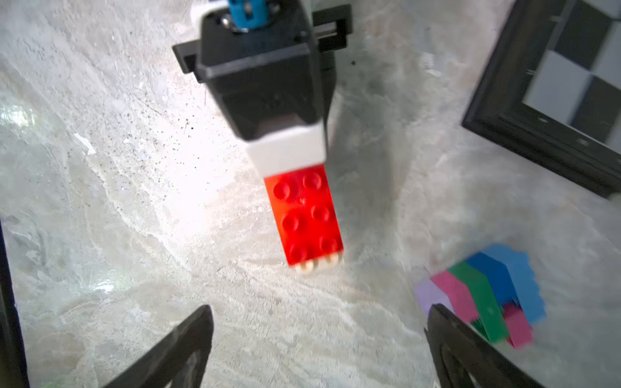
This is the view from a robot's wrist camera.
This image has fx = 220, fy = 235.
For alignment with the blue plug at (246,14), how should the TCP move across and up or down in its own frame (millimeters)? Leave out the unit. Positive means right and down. [-22, -103]
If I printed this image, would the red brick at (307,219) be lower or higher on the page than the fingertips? higher
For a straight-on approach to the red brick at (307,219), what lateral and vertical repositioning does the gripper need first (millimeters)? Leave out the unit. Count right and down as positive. [-6, -12]
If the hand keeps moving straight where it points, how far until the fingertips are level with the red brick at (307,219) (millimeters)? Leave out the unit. 53
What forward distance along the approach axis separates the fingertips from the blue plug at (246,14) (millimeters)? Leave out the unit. 19
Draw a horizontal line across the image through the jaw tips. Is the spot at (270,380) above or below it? below
